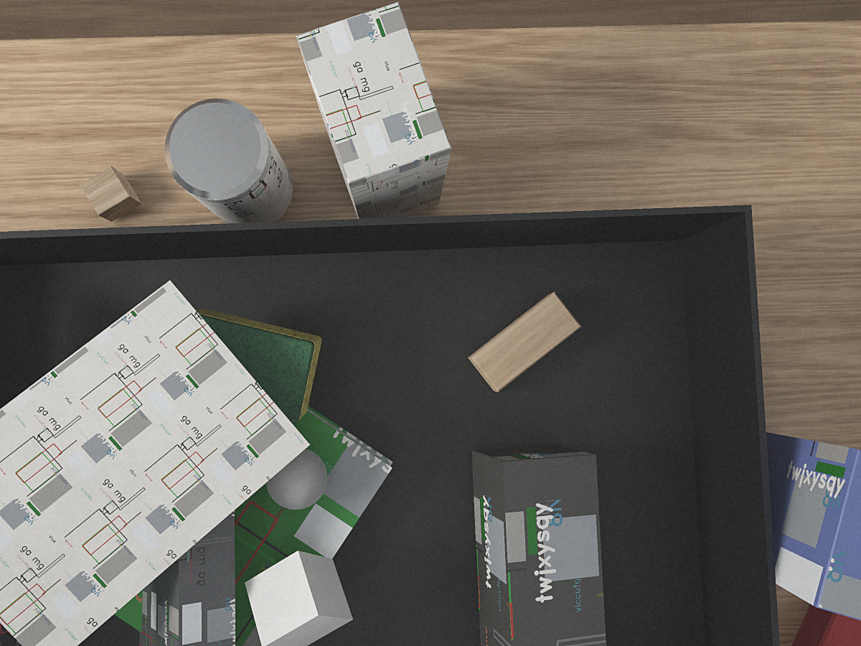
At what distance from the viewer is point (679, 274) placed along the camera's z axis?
62.6 centimetres

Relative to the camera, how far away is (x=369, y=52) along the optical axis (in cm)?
46.3

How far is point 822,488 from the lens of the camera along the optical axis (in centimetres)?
48.0

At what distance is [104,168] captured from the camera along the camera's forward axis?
0.617 metres

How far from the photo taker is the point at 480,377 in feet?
2.021

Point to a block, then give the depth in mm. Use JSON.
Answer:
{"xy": [524, 342], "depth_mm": 589}

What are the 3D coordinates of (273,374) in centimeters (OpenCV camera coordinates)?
(-10.9, 3.6, 54.2)

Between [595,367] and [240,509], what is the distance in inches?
11.49

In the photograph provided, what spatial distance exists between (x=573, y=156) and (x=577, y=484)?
0.262 meters

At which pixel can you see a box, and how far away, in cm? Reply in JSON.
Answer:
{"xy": [816, 521], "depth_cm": 47.5}

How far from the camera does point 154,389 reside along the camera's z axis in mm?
496

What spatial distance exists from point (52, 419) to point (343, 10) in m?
1.118

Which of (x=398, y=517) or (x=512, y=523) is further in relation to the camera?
(x=398, y=517)

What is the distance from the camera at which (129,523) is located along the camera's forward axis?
1.601 ft

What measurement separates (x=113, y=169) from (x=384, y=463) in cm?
30.0

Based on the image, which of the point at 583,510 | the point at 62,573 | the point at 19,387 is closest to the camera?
the point at 62,573

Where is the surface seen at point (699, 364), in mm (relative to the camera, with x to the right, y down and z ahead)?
(206, 32, 599)

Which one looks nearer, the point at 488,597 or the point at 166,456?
the point at 166,456

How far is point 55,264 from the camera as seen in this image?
60.9 cm
